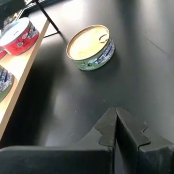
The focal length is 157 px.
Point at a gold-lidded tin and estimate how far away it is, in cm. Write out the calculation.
Location: (89, 48)
Edge pixels: (72, 60), (109, 37)
Size in the image = sqrt((109 - 72)^2 + (60 - 37)^2) = 44 px
Actual size: about 7.3 cm
Depth = focal length * actual size / size in the image = 157 * 7.3 / 44 = 26.0 cm
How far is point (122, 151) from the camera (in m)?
0.085
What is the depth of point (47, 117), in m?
0.264
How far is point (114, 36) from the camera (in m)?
0.307
